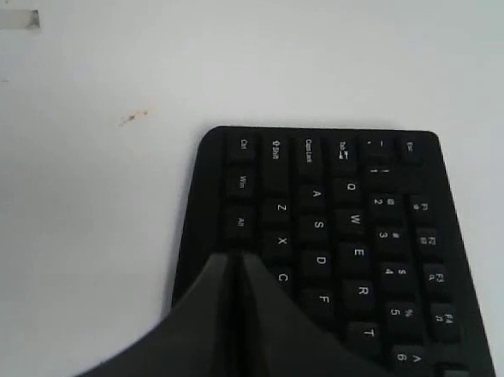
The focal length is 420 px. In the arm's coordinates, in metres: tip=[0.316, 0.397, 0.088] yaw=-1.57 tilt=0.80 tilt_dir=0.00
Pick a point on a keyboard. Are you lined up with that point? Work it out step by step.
Keyboard: pixel (345, 211)
Going straight down, the gripper lands at: (227, 341)
Gap right in the image ≈ 0.060 m
Gap up in the image ≈ 0.064 m
Image right, in the arm's axes = (cos(yaw), sin(yaw)) = (cos(-1.57), sin(-1.57)) = (0.001, -1.000)
Image up, in the arm's axes = (-sin(yaw), cos(yaw)) = (1.000, 0.001)
Move = gap right · image right + gap up · image up = 0.060 · (0.001, -1.000) + 0.064 · (1.000, 0.001) = (0.064, -0.060) m
Goal = tip + move = (0.316, 0.397) + (0.064, -0.060) = (0.380, 0.337) m
Length of the move = √(0.064² + (-0.060)²) = 0.088 m
Lined up (within 0.02 m)? 0.088 ≥ 0.02, so no
